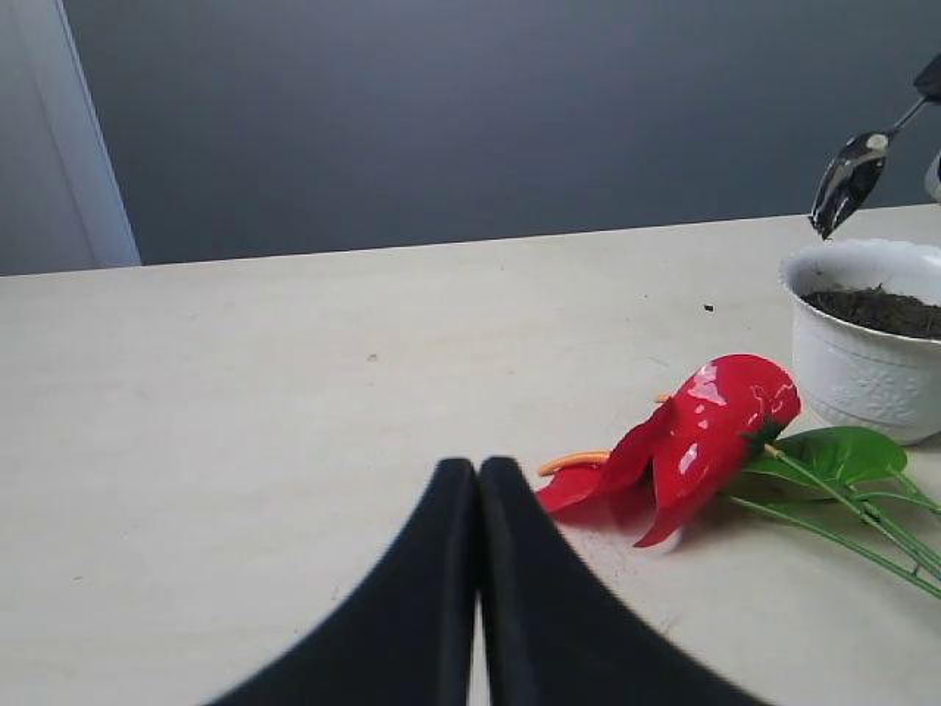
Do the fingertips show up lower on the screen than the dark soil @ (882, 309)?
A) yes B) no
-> A
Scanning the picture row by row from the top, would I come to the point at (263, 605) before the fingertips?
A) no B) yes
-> A
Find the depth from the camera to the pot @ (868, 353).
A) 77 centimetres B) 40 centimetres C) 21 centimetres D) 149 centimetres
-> B
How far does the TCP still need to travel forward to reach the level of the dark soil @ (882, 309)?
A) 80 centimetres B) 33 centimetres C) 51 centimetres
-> B
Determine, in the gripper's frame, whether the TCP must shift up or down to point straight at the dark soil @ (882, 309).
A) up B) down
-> B
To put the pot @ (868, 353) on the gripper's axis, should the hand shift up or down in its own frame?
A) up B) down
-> B
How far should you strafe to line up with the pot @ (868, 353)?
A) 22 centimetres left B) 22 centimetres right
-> B
